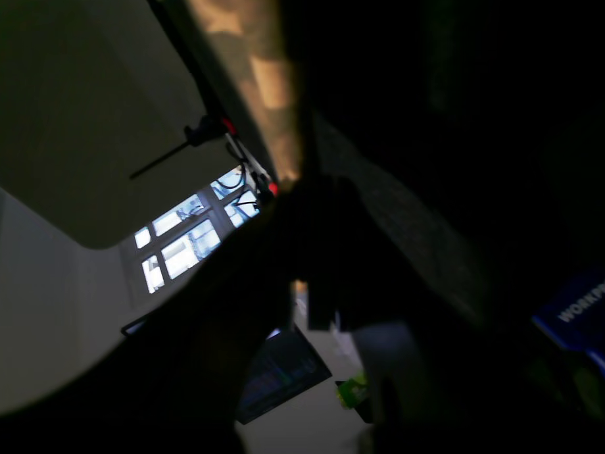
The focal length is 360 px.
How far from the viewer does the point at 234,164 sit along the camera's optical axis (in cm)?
88.9

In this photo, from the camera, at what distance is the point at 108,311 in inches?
95.84

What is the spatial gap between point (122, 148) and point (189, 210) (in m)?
2.409

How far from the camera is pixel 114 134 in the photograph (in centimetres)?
75.8

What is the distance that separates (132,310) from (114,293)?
0.186m

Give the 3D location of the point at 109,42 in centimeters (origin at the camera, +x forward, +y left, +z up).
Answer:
(66.7, 35.4, 33.9)

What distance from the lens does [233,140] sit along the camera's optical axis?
31.21 inches

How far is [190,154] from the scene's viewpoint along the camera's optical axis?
2.747 feet

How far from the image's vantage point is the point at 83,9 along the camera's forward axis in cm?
62.8

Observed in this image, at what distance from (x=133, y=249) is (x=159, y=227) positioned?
0.272 m

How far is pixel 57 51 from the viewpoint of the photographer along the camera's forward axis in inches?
25.52

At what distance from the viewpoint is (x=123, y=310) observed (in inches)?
97.98

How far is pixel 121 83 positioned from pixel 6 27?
183mm

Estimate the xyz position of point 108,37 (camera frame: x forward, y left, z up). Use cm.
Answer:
(66.3, 35.4, 34.5)

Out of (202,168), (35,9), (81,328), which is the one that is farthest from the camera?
(81,328)

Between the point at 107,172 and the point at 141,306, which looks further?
the point at 141,306

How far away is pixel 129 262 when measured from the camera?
2902 mm

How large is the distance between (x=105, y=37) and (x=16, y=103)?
0.205m

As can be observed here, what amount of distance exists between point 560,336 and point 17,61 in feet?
2.804

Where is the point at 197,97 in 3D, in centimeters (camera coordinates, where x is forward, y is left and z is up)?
(77.5, 22.3, 27.8)

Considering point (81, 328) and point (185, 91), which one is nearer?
point (185, 91)

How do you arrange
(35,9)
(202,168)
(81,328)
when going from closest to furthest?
(35,9) → (202,168) → (81,328)

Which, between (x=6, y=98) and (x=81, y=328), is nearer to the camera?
(x=6, y=98)
